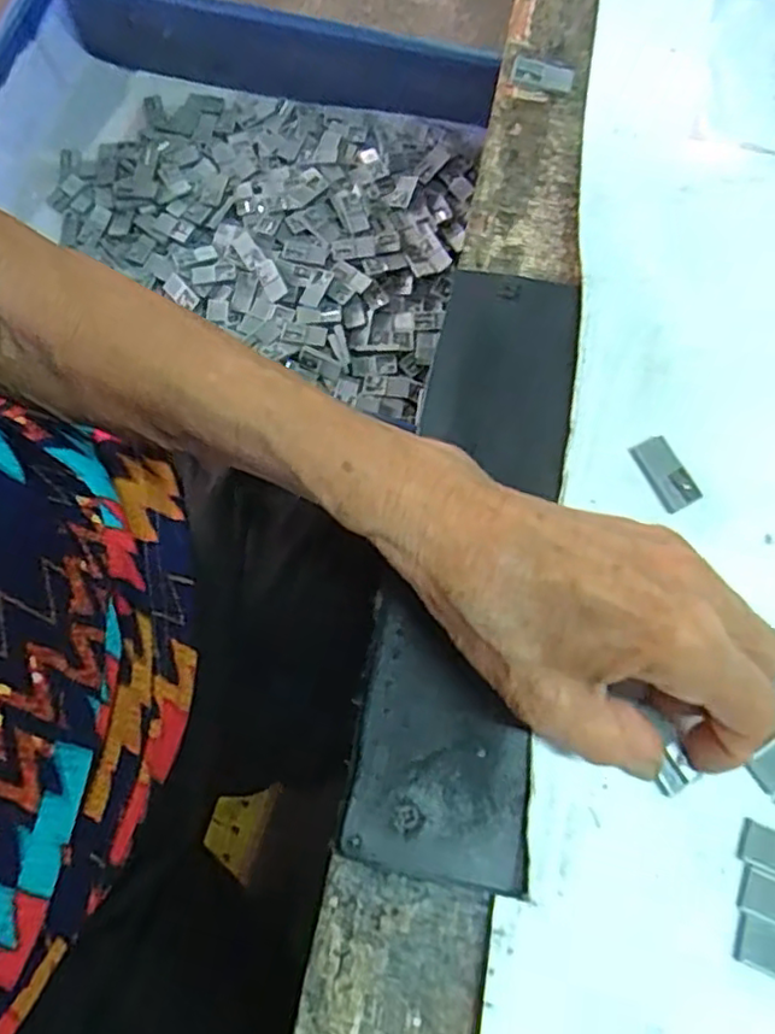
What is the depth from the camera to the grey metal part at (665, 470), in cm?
27.1
